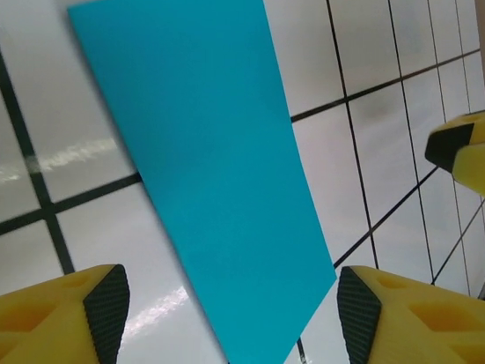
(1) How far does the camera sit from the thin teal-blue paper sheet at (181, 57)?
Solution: 15.1 centimetres
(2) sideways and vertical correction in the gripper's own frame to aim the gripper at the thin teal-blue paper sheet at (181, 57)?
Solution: Left: 2.2 centimetres, up: 4.3 centimetres
